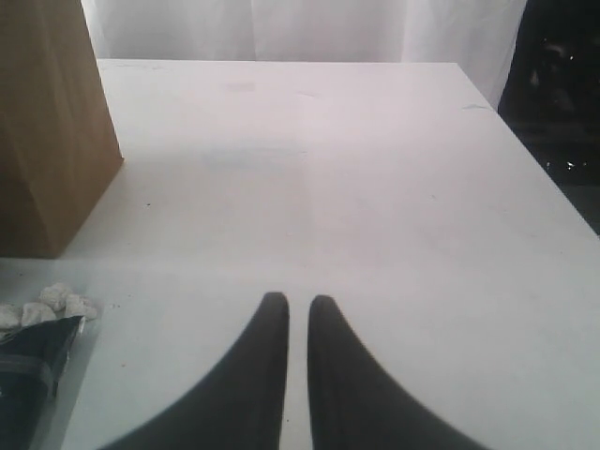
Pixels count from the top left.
How far does the bag located at (x=51, y=121) sit from the gripper fingertips? Reply in plain English.
Answer:
From the fingertips, the distance to the bag located at (x=51, y=121) comes to 0.301 m.
